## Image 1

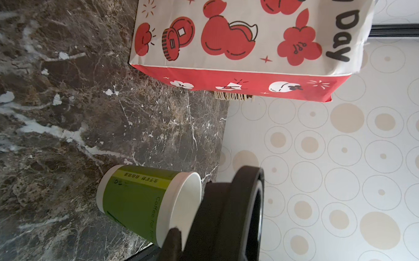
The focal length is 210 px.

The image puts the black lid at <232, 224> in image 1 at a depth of 2.9 inches.
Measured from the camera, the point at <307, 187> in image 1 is 30.8 inches away.
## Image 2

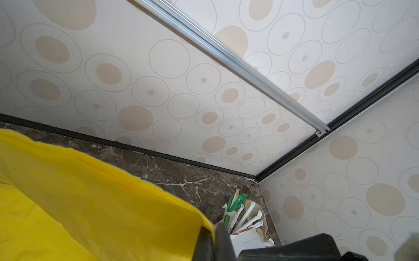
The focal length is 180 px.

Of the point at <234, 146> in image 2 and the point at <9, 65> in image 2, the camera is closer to the point at <9, 65> in image 2.
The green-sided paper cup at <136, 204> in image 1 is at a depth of 8.8 inches.
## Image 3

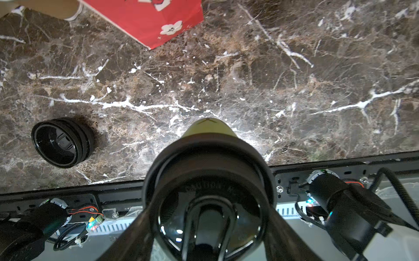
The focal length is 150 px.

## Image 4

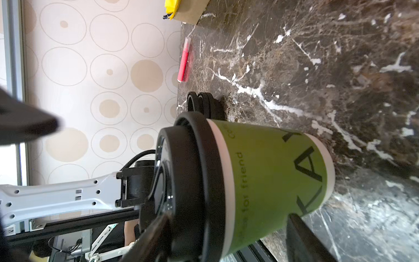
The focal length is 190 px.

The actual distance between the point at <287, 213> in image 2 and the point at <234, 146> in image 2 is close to 17.3 inches.
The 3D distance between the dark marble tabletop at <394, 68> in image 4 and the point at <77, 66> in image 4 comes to 28.6 inches.
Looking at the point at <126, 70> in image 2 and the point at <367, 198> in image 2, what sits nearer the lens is the point at <126, 70> in image 2.
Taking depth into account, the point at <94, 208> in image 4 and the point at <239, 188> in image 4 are 14.9 inches apart.
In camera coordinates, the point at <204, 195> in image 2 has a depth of 27.6 inches.
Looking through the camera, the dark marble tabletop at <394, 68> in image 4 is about 3.9 inches away.
